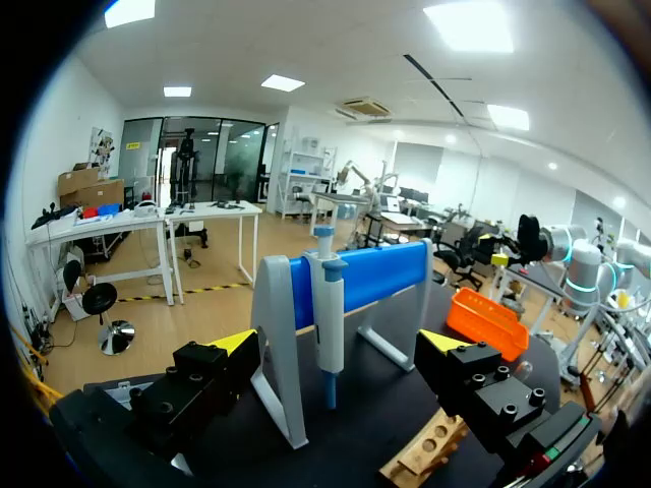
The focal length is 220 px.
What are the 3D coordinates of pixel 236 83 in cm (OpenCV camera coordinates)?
(-175.9, -300.8, 259.1)

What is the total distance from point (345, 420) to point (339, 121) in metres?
5.68

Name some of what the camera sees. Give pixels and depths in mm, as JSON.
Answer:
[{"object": "blue bar", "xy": [376, 273], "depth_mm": 267}, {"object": "white-and-blue pipette", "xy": [329, 315], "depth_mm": 186}]

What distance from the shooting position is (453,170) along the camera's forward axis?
4624 millimetres

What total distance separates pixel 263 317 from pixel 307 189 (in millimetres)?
4841

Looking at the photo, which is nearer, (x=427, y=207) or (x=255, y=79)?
(x=255, y=79)

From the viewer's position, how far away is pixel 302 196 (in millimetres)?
4289

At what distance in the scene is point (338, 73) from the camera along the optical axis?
2.24 meters

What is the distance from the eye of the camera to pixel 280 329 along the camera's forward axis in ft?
0.59

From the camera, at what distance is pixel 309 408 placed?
293 millimetres

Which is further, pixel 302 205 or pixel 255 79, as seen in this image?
pixel 302 205

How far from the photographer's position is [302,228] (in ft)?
13.29

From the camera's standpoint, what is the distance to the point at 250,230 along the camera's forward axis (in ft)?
11.34

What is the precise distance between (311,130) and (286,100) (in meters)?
1.01

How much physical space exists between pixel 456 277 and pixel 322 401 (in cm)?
323.3

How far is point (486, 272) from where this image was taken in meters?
3.23

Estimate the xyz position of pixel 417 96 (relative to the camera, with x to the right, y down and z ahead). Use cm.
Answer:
(121.8, -239.7, 244.0)

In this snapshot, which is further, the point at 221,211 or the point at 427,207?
the point at 427,207
